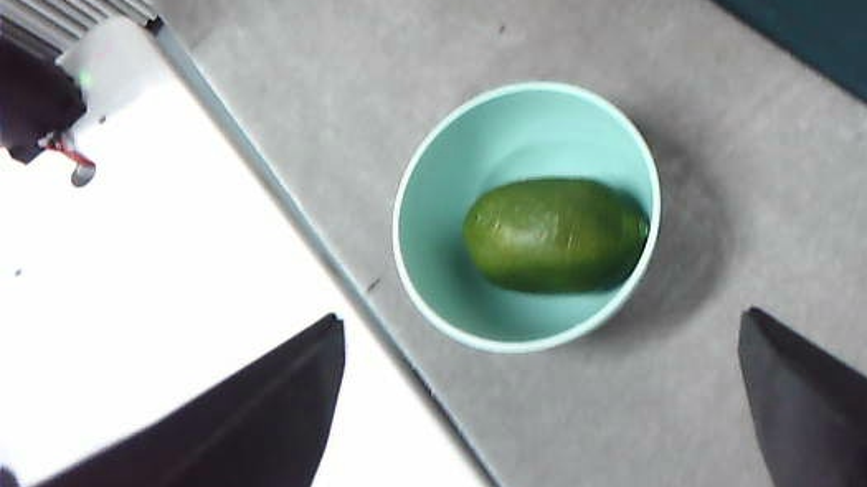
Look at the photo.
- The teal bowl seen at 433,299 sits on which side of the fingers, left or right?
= left
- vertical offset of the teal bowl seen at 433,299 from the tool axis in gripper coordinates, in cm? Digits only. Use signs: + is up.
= -10.2
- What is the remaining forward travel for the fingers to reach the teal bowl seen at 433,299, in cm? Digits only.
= 17.2
